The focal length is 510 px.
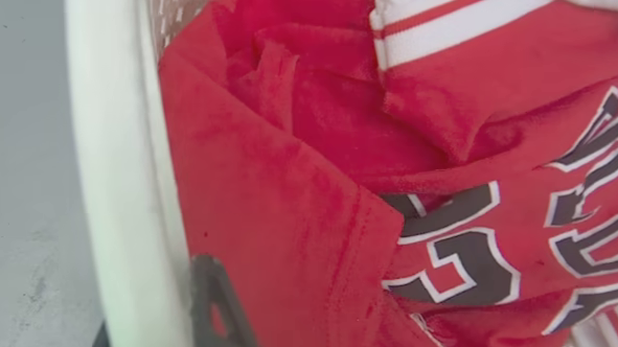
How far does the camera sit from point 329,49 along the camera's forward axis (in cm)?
23.3

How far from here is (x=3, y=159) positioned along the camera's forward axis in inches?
13.99

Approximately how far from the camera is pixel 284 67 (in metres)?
0.22

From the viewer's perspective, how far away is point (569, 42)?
22.0cm

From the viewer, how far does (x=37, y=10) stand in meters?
0.39

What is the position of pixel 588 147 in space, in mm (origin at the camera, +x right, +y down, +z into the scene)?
(114, -9, 244)

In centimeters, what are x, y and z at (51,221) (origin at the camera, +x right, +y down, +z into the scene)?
(-18.8, 3.3, 35.0)

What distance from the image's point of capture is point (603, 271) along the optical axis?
0.25 meters

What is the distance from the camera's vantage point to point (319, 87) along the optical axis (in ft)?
0.76

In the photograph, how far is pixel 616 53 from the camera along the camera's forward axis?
8.97 inches

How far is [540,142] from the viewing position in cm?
23.2

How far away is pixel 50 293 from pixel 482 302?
0.27 m

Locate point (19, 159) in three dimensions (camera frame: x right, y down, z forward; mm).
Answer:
(-217, -14, 358)
